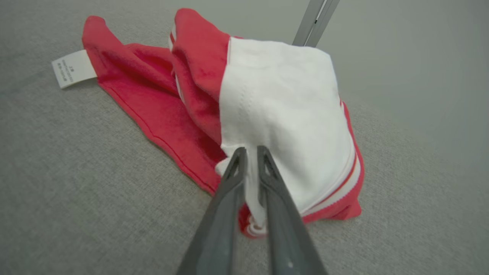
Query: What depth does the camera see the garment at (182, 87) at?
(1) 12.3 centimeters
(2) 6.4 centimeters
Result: 1
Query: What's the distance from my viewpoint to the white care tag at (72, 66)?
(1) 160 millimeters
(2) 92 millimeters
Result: 1
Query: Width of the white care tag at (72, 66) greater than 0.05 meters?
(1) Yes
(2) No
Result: 2
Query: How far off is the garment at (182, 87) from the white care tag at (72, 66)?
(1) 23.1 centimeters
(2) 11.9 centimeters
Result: 2
